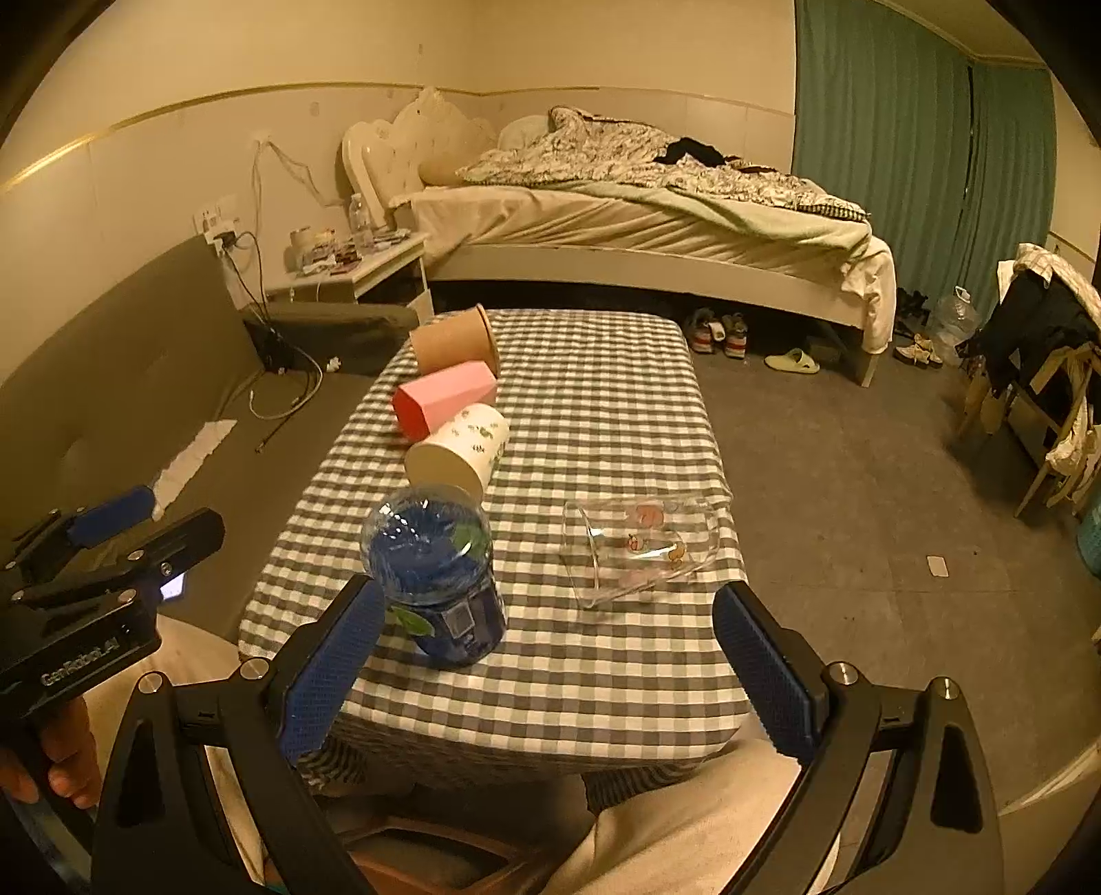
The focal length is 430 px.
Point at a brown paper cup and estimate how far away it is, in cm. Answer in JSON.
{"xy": [445, 343], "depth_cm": 43.1}
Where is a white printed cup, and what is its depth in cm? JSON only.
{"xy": [460, 455], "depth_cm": 30.6}
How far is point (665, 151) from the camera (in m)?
1.42
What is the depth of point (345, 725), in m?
0.23
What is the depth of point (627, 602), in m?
0.28
